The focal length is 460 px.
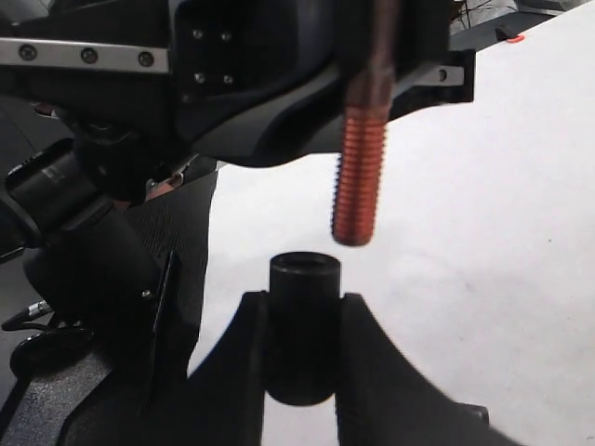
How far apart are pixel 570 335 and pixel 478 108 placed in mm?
327

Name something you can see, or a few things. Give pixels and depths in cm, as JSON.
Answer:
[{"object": "short black sleeve", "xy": [304, 311], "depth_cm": 11.1}]

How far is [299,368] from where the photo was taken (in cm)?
11.2

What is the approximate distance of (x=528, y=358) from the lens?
0.246m

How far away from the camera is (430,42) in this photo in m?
0.097

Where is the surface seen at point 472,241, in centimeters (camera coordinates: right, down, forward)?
(13.1, 2.8, 33.9)

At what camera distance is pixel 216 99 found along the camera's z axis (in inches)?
4.85

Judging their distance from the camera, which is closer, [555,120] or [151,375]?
[151,375]

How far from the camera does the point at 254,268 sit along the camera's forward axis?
42.2cm

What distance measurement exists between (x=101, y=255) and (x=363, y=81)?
38.7 cm

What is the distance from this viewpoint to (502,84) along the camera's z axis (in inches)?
21.39

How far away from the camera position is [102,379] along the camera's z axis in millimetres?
374

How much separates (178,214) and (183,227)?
0.050 m

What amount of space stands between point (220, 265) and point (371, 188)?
366 mm

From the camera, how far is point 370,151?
0.327 ft

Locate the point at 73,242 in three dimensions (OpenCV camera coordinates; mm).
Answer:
(-199, 35, 410)

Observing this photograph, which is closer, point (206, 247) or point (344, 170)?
point (344, 170)

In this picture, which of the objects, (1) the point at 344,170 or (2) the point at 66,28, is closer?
(1) the point at 344,170
